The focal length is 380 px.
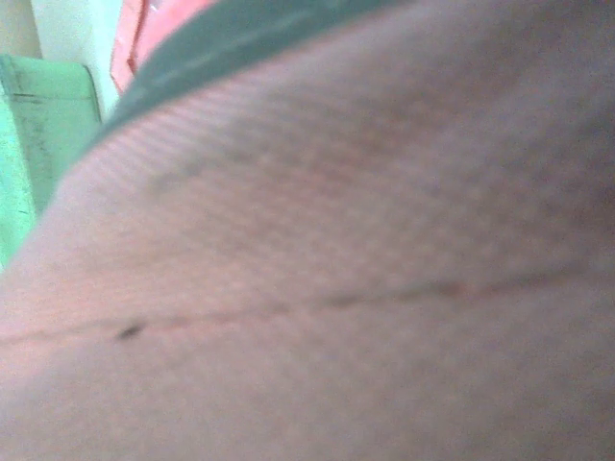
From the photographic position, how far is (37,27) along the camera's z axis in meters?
0.524

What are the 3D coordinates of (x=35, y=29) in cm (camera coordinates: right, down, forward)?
(-41.2, -30.7, 57.1)

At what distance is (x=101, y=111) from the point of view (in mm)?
426

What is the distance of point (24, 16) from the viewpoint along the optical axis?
1.839 ft

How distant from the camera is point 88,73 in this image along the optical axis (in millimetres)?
427

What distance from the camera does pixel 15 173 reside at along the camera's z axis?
39.8 cm

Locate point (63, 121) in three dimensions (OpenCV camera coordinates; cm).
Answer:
(-26.3, -11.9, 40.6)

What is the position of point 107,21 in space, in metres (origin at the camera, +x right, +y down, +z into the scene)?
(-0.200, -0.211, 0.377)

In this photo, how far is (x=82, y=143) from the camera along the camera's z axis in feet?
1.375

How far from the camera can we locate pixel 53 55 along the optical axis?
0.500m

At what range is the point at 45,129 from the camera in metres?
0.396

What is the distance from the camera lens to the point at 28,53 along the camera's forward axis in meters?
0.565
